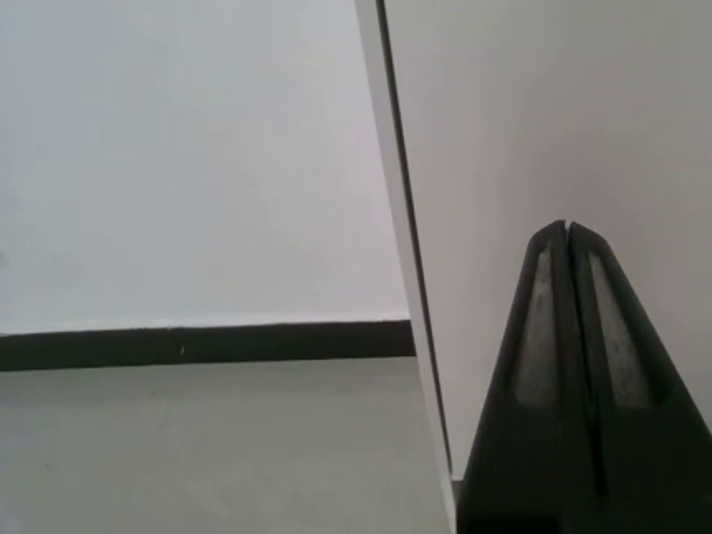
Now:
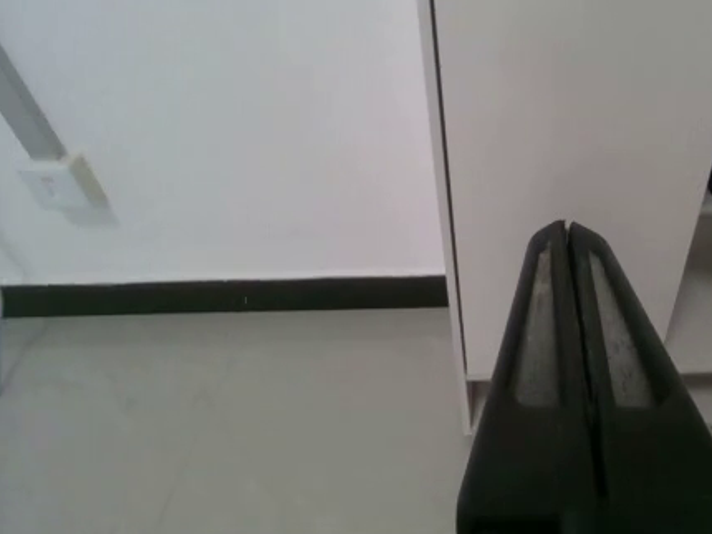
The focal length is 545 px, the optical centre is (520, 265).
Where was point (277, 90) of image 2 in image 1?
[195, 92]
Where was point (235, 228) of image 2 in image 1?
[161, 265]
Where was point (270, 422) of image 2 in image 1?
[201, 516]
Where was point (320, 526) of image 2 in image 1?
out of view
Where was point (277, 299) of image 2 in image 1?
[220, 349]
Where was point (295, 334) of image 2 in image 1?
[242, 393]
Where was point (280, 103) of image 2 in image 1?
[201, 109]
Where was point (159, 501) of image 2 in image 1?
out of view
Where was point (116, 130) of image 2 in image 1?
out of view
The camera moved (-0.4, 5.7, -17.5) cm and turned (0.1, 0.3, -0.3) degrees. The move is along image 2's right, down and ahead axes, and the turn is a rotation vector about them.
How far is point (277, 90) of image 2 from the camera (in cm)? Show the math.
Match in image 1: (195, 92)
Lens distortion: small
Without the rotation = (195, 92) rotated by (-0.1, -0.3, 0.3) degrees = (192, 91)
Disparity in x = 192 − 277 = -85 px
Pixels from centre = 192 − 520 = -328 px
Depth = (focal length × move right − pixels from centre × move ahead) / disparity = (545 × (-0.4) − (-328) × (-17.5)) / (-85) = (-218 − 5740) / (-85) = -5958 / (-85) = 70.1 cm
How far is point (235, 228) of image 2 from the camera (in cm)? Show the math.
Match in image 1: (161, 265)
Lens distortion: small
Without the rotation = (161, 265) rotated by (-0.1, -0.3, 0.3) degrees = (157, 264)
Disparity in x = 157 − 235 = -78 px
Pixels from centre = 157 − 520 = -363 px
Depth = (focal length × move right − pixels from centre × move ahead) / disparity = (545 × (-0.4) − (-363) × (-17.5)) / (-78) = (-218 − 6352.5) / (-78) = -6570.5 / (-78) = 84.2 cm
